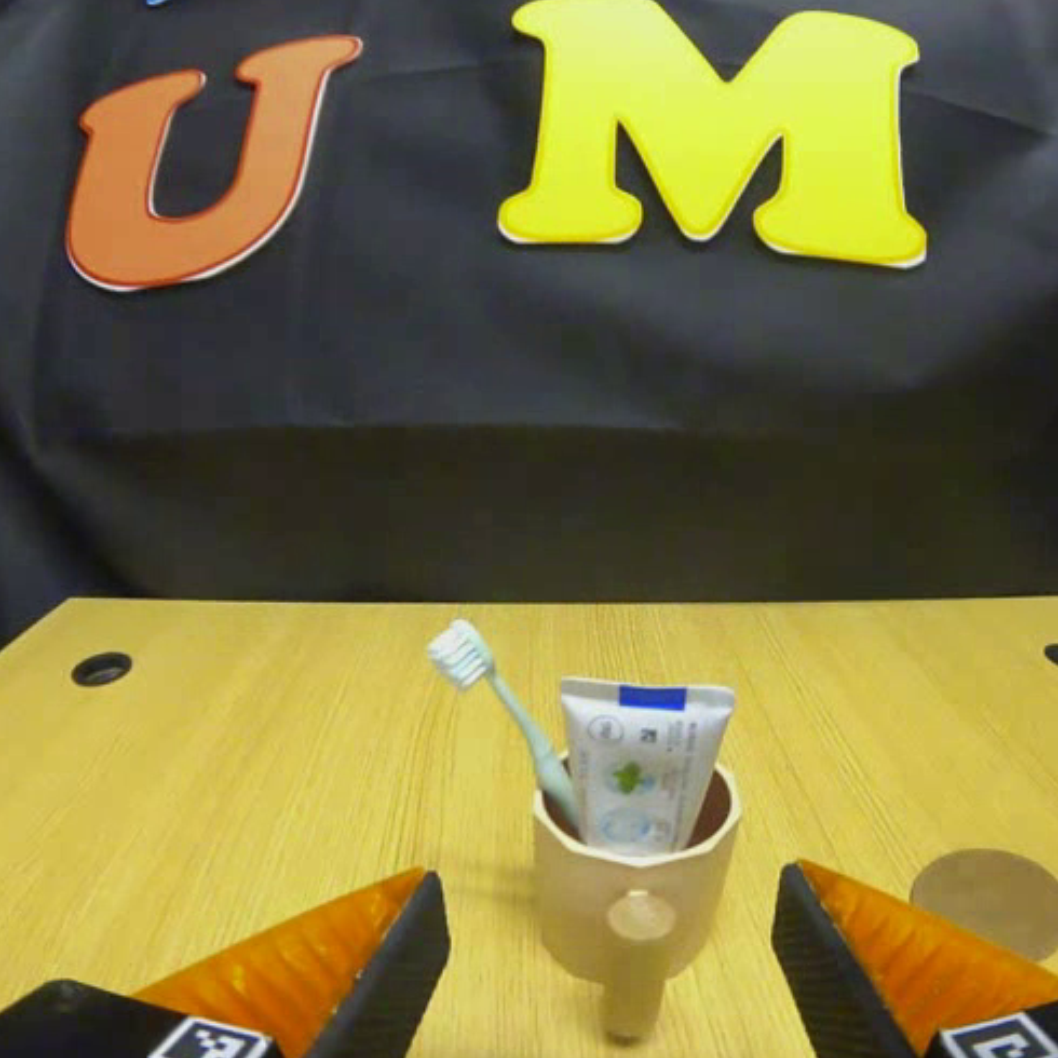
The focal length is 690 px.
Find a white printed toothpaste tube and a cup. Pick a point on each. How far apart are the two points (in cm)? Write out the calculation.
White printed toothpaste tube: at (644, 730), depth ≈ 16.9 cm
Cup: at (625, 910), depth ≈ 17.7 cm
Difference across the image ≈ 6.2 cm
Depth difference = 17.7 - 16.9 = 0.8 cm
Straight-line distance = √(difference across the image² + depth difference²) = √(6.2² + 0.8²) = 6.3 cm
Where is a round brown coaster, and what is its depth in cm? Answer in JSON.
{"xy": [981, 888], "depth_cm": 27.4}
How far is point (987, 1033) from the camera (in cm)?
6.6
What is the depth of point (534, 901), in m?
0.269
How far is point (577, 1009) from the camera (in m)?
0.217
